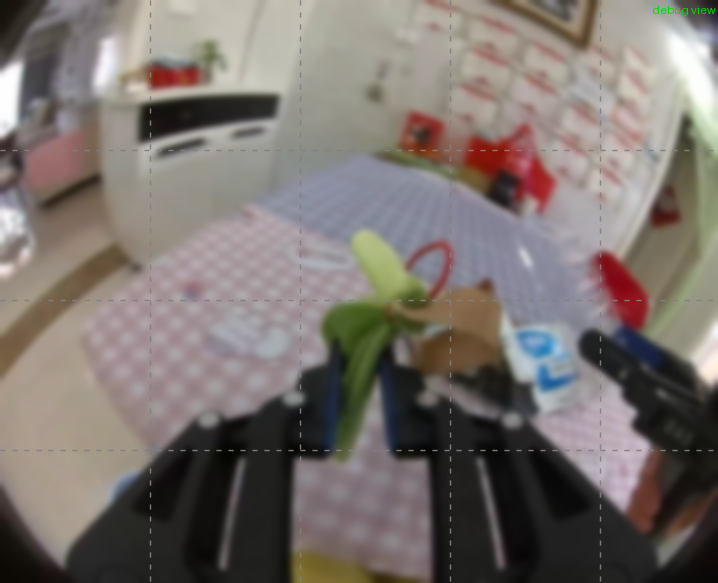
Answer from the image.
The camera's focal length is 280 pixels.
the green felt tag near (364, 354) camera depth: 0.100 m
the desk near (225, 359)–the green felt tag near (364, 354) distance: 0.164 m
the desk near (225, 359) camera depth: 0.208 m
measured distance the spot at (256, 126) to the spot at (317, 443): 1.521 m
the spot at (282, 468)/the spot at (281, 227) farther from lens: The spot at (281, 227)
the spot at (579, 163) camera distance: 0.982 m
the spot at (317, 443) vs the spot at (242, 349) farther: The spot at (242, 349)
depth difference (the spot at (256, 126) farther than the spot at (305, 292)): 0.920 m
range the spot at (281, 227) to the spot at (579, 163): 1.440 m
